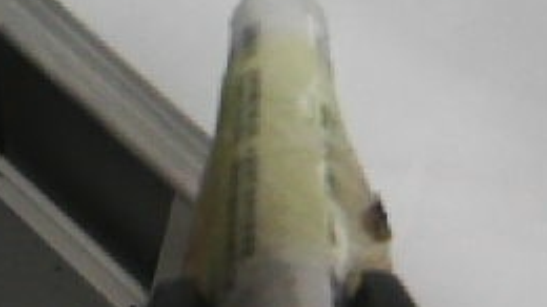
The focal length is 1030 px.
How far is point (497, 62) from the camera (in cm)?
25.5
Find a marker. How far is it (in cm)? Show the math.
Position in the image: (289, 221)
Opposite edges: (188, 272), (358, 272)
Span in the image = 358 - 188 = 170 px
True span ~ 1.9 cm
Depth = focal length * true span / span in the image = 1030 * 1.9 / 170 = 11.5 cm
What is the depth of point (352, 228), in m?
0.124
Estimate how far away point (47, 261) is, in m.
1.087
